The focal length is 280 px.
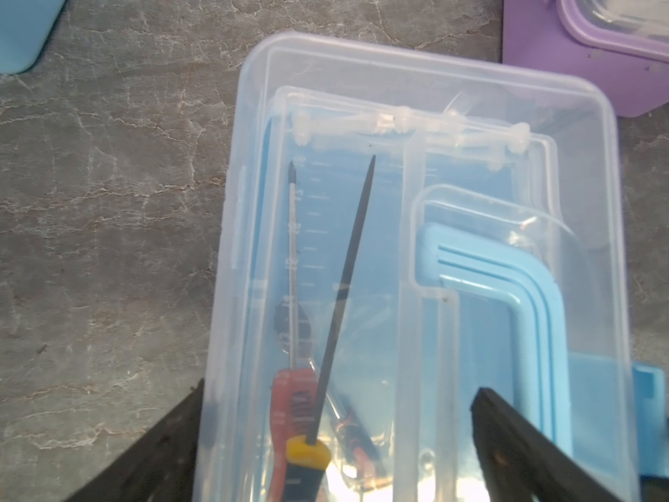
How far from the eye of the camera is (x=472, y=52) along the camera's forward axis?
9.55 inches

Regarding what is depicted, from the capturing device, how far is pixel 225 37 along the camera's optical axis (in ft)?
0.719

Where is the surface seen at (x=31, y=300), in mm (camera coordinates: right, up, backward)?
(-202, -31, -186)

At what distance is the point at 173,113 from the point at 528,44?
0.272 m

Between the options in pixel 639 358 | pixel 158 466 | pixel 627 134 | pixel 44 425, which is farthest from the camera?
pixel 627 134

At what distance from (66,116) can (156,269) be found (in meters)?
0.124

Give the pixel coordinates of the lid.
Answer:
(430, 78)

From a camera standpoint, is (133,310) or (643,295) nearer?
(133,310)

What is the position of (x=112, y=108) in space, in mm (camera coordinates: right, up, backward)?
(-163, 98, -204)

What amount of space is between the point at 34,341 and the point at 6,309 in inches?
1.08

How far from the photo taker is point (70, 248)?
0.191 metres

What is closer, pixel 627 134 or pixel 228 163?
pixel 228 163

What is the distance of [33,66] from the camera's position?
0.201 m

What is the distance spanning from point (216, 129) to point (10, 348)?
192 mm

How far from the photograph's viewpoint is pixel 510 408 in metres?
0.083

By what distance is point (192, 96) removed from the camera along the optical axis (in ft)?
0.693

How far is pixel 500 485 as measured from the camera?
8.1 centimetres

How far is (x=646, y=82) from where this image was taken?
0.209 meters
